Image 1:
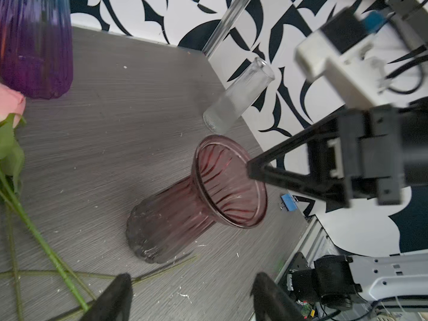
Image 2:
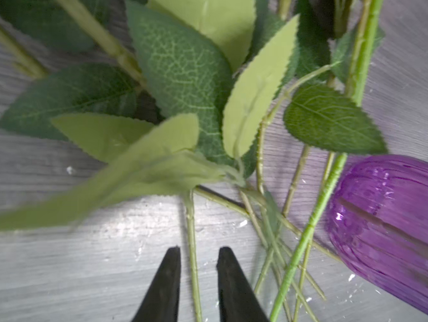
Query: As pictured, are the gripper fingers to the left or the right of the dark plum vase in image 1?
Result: Right.
